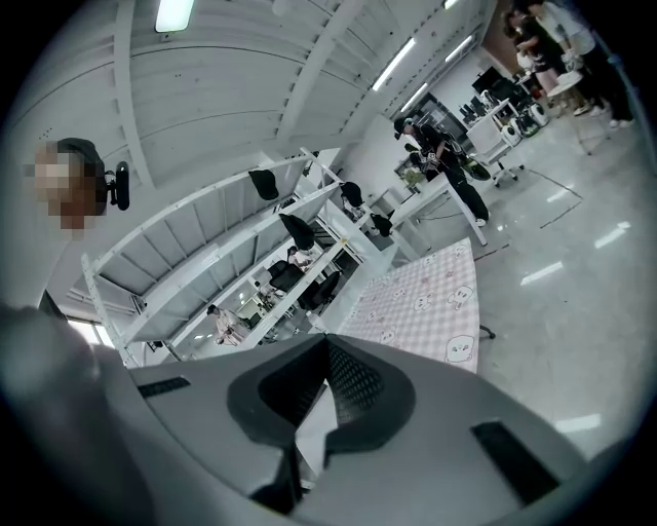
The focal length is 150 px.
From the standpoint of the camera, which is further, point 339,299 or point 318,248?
point 318,248

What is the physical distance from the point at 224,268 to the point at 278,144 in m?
2.151

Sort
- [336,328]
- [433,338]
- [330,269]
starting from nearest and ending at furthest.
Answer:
[433,338] → [336,328] → [330,269]

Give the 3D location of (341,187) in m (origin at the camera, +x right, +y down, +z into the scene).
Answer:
(0.105, -0.669, 1.376)

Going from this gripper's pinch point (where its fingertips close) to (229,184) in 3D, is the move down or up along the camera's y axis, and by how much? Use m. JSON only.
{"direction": "up", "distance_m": 0.557}

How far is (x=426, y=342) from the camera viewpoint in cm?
39.5

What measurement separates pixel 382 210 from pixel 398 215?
3.059m

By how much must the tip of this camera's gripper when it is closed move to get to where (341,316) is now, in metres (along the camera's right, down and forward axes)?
(0.086, 0.353, 0.948)

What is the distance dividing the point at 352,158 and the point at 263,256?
4225 mm

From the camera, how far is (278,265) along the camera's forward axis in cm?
212.5

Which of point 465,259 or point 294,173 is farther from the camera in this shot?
point 294,173

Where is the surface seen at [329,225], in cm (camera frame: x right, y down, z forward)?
(-1.4, -41.9, 190.8)

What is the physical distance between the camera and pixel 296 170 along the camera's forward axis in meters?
1.422

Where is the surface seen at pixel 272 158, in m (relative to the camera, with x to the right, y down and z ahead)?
(-0.774, -1.351, 1.816)

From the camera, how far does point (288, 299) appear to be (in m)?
0.779

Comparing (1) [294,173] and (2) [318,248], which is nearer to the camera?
(1) [294,173]

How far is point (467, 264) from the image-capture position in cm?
46.6

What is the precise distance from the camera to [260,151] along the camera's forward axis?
176.6 centimetres

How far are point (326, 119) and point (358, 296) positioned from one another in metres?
3.247

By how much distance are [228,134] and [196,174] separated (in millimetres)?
629

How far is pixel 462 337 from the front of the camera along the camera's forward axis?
0.308 m

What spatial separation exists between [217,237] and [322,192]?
103.8cm

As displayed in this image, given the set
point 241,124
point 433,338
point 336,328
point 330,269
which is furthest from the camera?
point 330,269

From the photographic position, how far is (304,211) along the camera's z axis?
127.5cm

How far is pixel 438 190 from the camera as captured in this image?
1.122m

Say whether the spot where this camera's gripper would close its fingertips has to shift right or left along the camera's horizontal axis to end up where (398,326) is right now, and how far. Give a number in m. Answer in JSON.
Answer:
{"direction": "right", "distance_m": 0.274}

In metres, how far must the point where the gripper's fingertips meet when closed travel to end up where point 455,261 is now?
0.678
